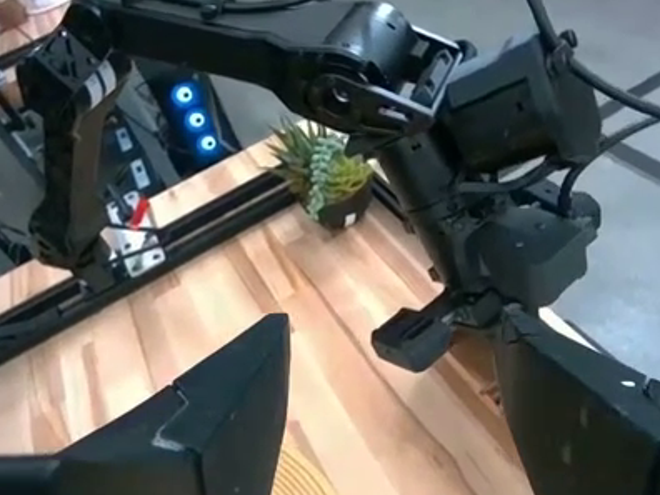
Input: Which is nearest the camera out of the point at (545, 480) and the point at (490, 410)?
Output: point at (545, 480)
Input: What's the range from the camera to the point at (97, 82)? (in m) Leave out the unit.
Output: 0.424
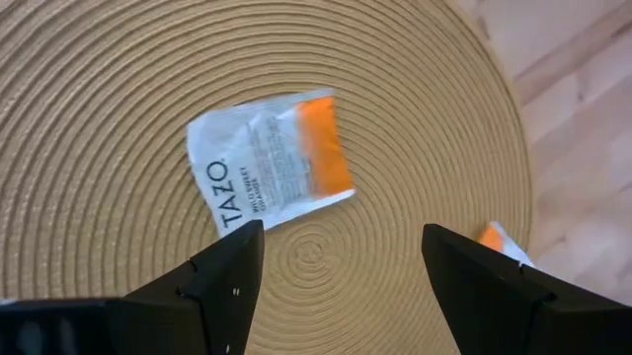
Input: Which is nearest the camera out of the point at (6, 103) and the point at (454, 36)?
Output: point at (6, 103)
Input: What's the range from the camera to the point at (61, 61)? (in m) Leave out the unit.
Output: 0.137
